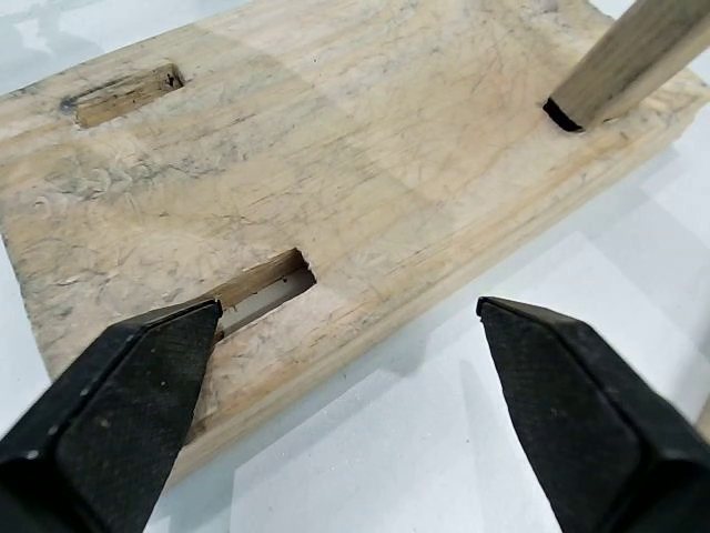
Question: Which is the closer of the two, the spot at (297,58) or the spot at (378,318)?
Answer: the spot at (378,318)

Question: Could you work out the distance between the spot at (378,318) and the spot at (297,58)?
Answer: ~10.8cm

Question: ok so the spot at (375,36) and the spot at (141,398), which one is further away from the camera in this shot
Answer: the spot at (375,36)

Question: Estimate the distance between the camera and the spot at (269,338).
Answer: ~9.2cm

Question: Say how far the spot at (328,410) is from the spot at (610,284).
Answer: ~11.9cm

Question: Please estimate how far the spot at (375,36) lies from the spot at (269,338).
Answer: ~13.4cm

